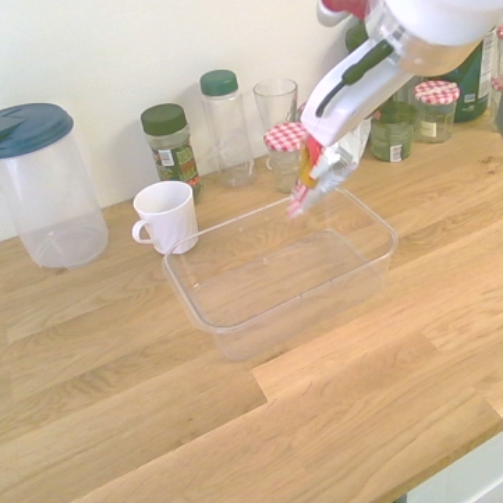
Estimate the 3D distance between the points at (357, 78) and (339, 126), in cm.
4.4
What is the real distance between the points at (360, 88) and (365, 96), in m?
0.007
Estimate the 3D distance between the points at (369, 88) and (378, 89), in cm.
0.8
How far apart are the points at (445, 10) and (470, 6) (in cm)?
1.7
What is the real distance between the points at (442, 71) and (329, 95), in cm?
9.0
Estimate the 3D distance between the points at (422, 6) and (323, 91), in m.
0.10
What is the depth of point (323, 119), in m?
0.42
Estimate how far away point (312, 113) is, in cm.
43.0
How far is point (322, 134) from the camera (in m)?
0.44
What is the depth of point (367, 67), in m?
0.39
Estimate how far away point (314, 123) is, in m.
0.44
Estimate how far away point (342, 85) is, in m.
0.38
